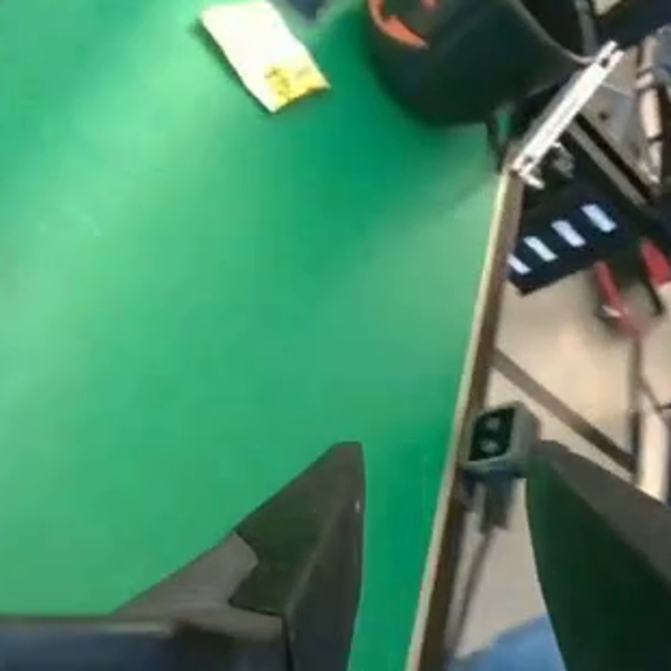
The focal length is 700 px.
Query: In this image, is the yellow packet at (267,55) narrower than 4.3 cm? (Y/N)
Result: N
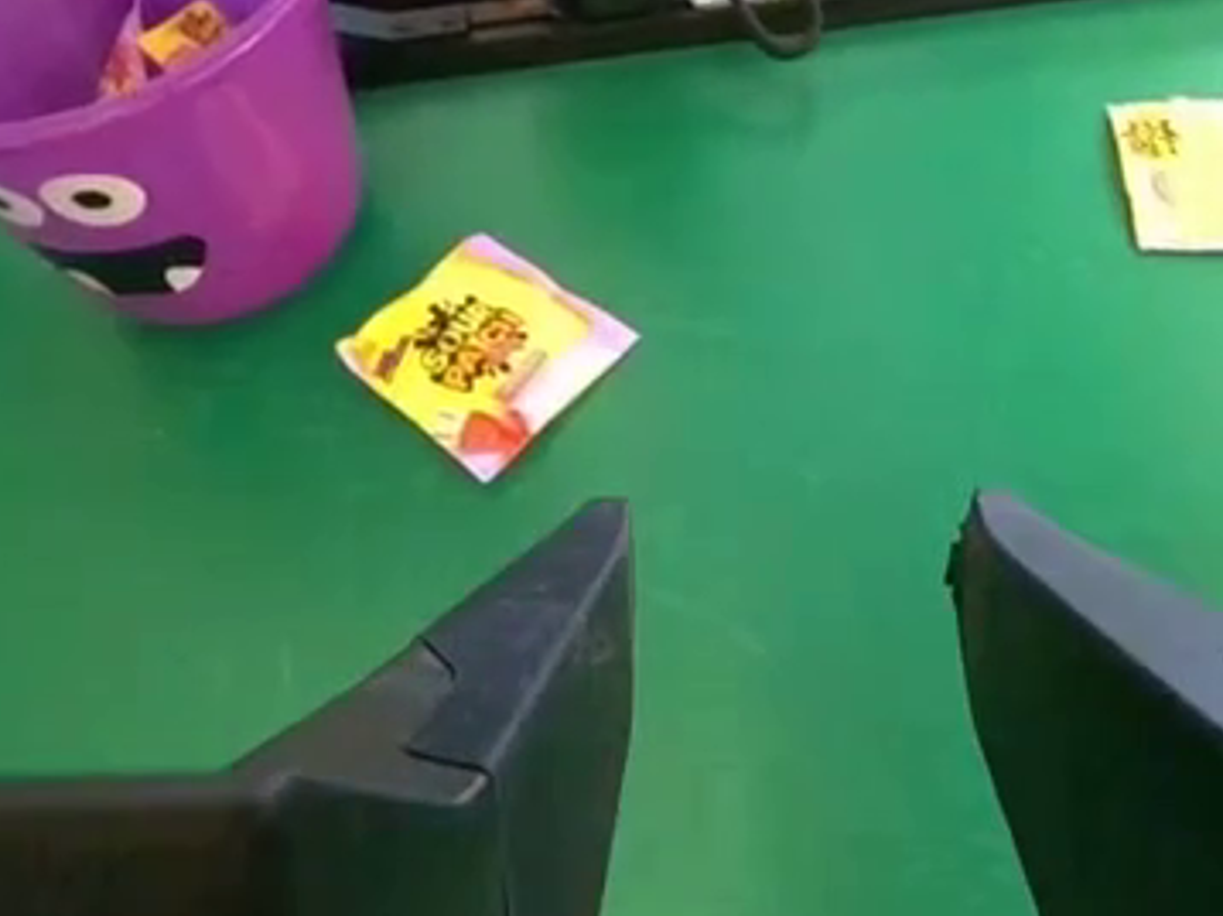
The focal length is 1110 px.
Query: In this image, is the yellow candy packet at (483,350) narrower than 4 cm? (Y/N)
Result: N
